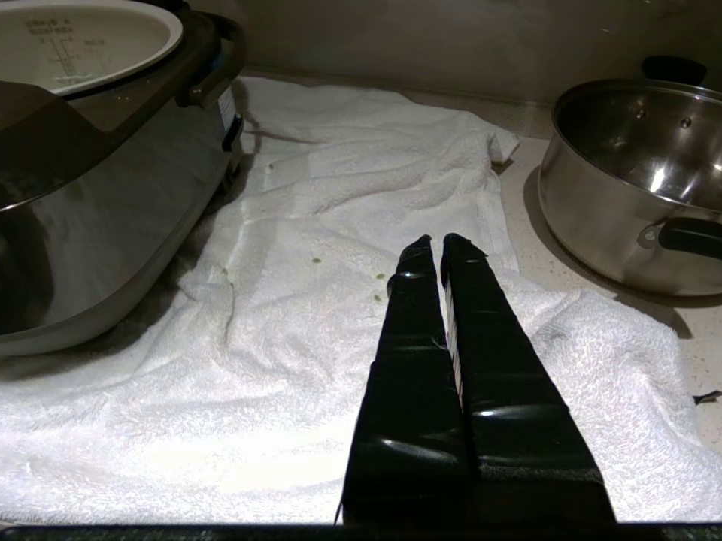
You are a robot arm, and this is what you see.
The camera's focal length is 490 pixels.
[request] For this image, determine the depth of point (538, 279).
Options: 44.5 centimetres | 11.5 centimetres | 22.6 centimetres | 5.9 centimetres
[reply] 44.5 centimetres
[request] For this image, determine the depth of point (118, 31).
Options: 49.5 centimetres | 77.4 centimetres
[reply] 49.5 centimetres
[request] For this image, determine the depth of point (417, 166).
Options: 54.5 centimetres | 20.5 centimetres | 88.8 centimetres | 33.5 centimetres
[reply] 54.5 centimetres
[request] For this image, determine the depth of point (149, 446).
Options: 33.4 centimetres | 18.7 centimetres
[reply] 33.4 centimetres
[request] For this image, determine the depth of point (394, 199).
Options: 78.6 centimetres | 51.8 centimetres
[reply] 51.8 centimetres
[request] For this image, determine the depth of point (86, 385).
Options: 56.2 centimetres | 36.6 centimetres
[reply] 36.6 centimetres
